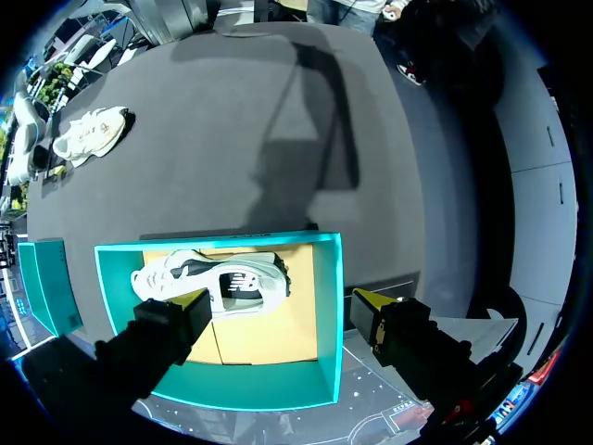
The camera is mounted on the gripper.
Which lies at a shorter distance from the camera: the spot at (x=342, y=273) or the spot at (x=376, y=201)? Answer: the spot at (x=342, y=273)
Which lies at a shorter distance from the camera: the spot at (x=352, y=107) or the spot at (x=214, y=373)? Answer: the spot at (x=214, y=373)
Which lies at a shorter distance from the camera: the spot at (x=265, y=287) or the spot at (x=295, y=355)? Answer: the spot at (x=265, y=287)
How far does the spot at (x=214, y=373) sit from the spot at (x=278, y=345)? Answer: 15.9cm
